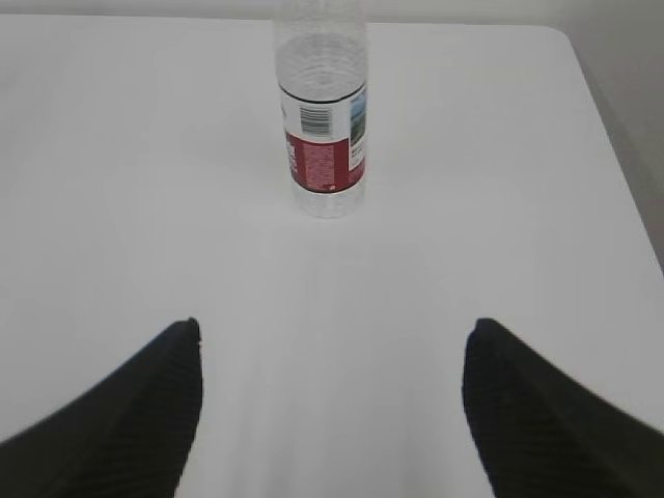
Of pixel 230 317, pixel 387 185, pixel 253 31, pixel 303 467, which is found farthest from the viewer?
pixel 253 31

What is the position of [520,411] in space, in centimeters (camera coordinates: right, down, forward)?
(3.3, 3.2, 9.0)

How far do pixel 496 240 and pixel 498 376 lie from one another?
334 mm

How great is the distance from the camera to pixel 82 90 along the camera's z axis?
54.0 centimetres

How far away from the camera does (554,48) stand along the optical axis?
0.583 meters

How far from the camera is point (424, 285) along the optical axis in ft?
1.280

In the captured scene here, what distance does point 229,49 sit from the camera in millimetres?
586

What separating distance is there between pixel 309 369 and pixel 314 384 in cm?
1.1

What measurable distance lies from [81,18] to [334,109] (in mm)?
456

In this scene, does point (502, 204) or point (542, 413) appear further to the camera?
point (502, 204)

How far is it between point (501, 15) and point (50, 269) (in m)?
0.564

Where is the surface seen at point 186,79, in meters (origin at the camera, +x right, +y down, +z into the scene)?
(-0.160, -0.163, 0.552)

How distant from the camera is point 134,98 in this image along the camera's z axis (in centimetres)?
53.3

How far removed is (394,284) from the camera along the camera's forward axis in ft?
1.284

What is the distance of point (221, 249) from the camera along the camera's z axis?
0.414 metres

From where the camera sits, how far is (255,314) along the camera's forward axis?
0.377m

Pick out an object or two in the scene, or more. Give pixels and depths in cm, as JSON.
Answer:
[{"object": "bottle", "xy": [323, 125], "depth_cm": 35.0}]
